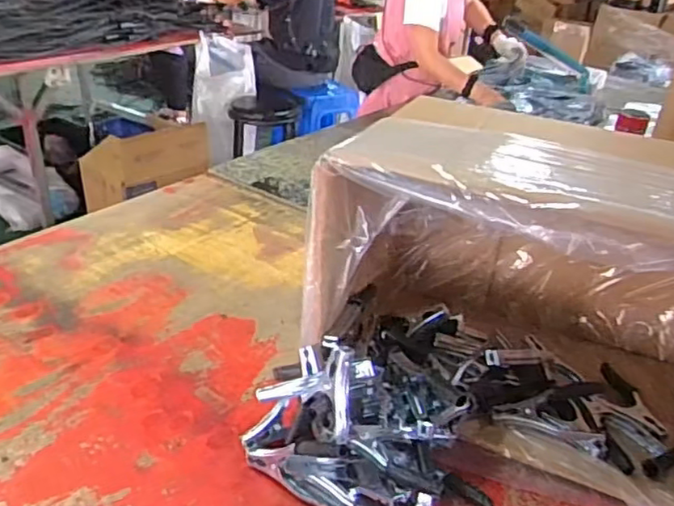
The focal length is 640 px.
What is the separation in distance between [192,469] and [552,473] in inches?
16.63

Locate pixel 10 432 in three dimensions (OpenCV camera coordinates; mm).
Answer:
(-396, 219, 768)

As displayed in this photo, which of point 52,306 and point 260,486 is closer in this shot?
point 260,486

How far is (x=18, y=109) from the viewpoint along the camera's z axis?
2478mm

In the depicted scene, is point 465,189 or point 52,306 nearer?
point 465,189

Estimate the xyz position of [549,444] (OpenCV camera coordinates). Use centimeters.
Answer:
(25.4, 23.0, 74.3)

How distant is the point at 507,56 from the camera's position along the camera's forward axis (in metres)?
2.35

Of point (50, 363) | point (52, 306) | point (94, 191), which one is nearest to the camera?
point (50, 363)

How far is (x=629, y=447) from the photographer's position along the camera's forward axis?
2.418ft

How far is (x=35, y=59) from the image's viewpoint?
235.5 cm

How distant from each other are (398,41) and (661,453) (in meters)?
1.77

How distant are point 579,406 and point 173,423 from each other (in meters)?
0.52

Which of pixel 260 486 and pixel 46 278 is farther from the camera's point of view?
pixel 46 278

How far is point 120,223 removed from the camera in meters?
1.27

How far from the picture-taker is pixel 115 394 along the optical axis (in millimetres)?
835

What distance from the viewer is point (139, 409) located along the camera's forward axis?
815mm

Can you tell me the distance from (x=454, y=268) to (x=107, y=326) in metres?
0.55

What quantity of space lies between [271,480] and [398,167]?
14.94 inches

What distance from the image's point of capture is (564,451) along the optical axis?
0.73 metres

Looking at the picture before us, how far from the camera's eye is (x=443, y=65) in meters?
2.12

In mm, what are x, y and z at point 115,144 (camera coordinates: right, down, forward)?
(-883, -431, 2598)

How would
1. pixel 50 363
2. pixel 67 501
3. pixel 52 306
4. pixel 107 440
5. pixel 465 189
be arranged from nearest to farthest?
pixel 465 189, pixel 67 501, pixel 107 440, pixel 50 363, pixel 52 306

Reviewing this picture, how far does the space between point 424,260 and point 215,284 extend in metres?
0.37
